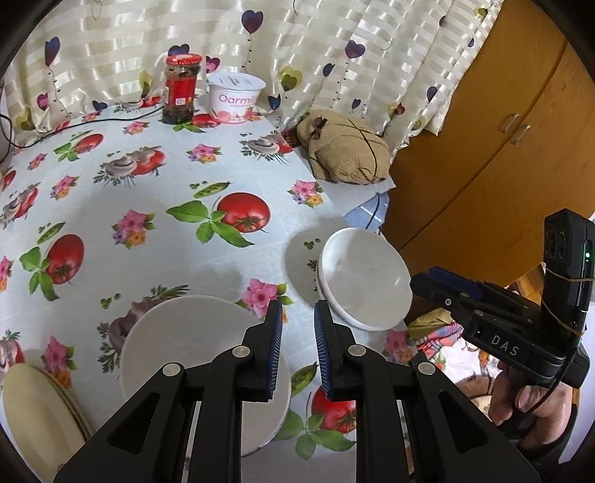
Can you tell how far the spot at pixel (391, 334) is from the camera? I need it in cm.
25.3 cm
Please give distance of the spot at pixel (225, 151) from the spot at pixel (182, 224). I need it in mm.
162 mm
